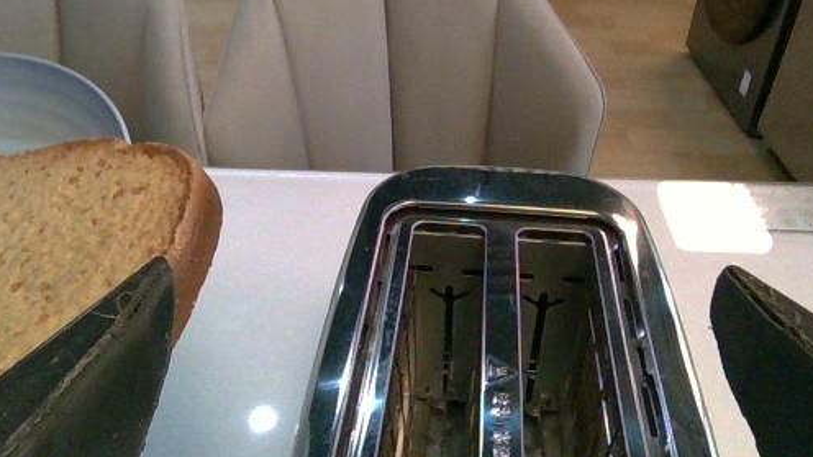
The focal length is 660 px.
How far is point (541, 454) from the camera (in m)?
0.382
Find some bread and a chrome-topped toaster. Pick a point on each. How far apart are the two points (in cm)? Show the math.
Bread: at (0, 246), depth ≈ 19.2 cm
Chrome-topped toaster: at (504, 377), depth ≈ 26.4 cm
Difference across the image ≈ 17.4 cm
Depth difference = 26.4 − 19.2 = 7.2 cm
Total distance = √(difference across the image² + depth difference²) = √(17.4² + 7.2²) = 18.8 cm
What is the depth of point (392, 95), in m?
0.889
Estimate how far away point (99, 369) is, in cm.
7.7
